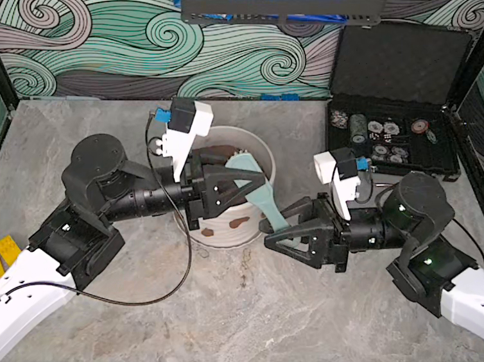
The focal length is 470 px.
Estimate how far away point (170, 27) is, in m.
1.115
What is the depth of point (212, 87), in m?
1.249
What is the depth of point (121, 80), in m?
1.219
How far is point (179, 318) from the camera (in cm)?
86.8
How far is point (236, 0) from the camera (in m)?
0.919
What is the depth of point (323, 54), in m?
1.180
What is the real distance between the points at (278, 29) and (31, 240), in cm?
79.4
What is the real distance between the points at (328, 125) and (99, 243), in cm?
76.5
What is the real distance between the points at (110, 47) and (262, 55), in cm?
38.3
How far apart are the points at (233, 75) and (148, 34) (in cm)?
24.4
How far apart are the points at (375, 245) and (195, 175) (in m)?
0.267
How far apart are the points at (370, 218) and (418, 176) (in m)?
0.085
